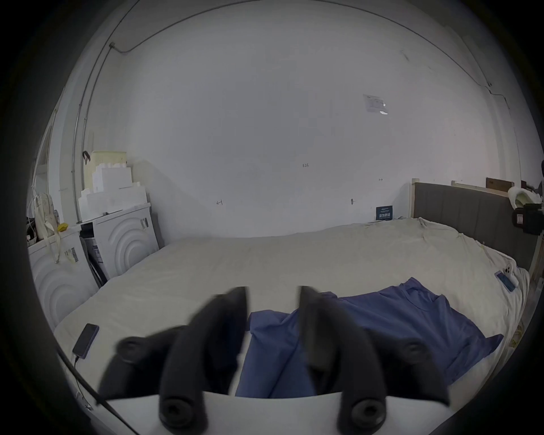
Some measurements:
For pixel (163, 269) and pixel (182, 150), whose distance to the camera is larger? pixel (182, 150)
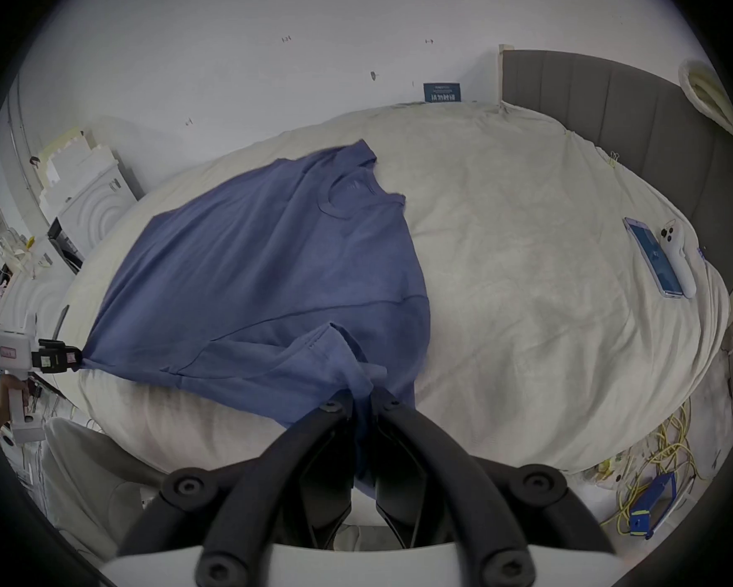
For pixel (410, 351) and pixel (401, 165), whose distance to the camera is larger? pixel (401, 165)
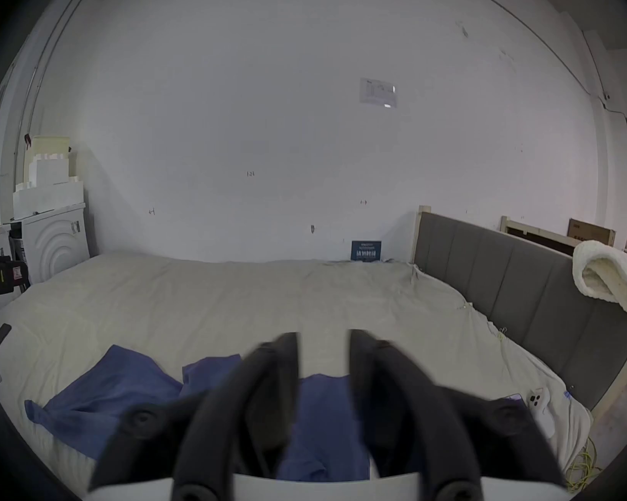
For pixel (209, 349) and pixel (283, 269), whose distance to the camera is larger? pixel (283, 269)
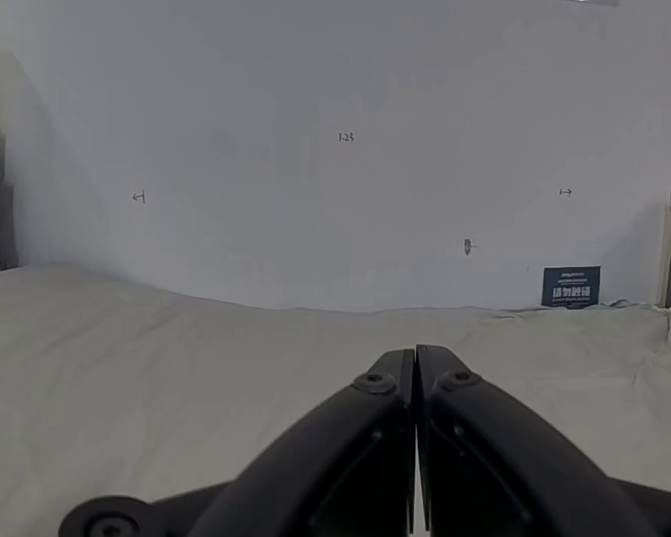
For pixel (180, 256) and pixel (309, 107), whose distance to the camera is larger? pixel (180, 256)
